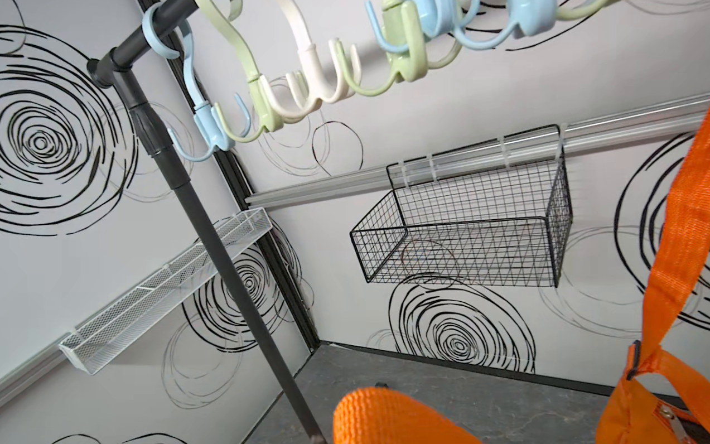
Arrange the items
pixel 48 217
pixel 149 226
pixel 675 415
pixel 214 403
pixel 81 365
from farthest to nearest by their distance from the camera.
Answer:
pixel 214 403
pixel 149 226
pixel 48 217
pixel 81 365
pixel 675 415

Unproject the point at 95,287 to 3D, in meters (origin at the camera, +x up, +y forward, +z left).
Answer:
(-0.113, 0.659, 0.480)

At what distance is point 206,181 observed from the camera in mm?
862

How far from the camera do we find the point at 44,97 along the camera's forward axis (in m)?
0.633

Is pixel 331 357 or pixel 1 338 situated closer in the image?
pixel 1 338

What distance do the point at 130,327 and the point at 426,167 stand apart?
0.567 m

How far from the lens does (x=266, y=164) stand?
0.871 metres

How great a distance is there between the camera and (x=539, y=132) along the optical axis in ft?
1.675

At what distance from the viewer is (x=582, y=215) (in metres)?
0.572

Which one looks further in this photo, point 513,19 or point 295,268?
point 295,268

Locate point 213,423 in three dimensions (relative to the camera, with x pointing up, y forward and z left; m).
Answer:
(-0.432, 0.816, 0.327)

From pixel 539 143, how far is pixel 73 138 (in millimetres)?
765

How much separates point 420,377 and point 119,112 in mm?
793

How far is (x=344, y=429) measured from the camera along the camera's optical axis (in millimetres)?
82

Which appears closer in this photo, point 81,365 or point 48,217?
point 81,365

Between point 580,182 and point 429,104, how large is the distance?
243mm

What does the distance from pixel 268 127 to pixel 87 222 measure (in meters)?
0.546

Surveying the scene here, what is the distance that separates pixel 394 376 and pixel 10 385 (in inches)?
27.22

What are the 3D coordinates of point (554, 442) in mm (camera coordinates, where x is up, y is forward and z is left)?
(-325, 583, -313)

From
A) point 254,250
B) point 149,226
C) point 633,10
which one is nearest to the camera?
point 633,10

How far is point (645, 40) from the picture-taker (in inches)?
17.62

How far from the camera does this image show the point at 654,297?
266mm

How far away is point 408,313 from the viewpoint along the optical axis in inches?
33.54
